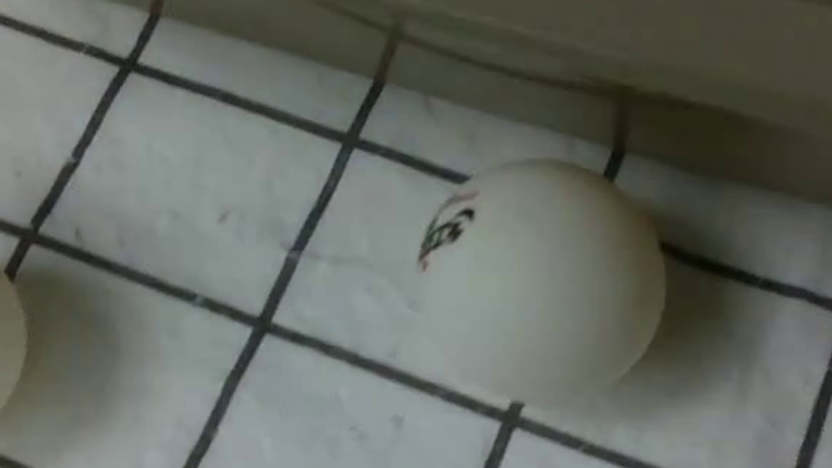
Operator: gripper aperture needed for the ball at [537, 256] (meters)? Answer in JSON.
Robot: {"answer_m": 0.038}
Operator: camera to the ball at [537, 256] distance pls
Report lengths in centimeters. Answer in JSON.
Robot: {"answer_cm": 20.0}
